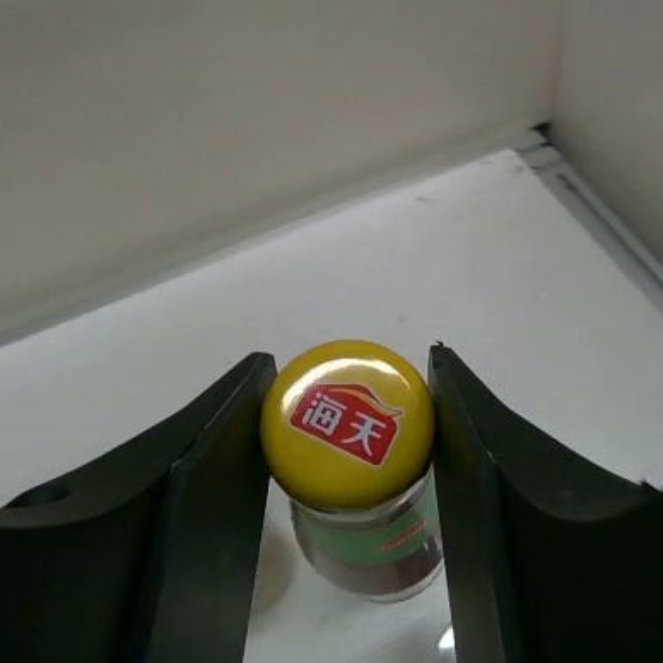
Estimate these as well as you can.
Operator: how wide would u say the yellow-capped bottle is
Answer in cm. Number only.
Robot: 2.7
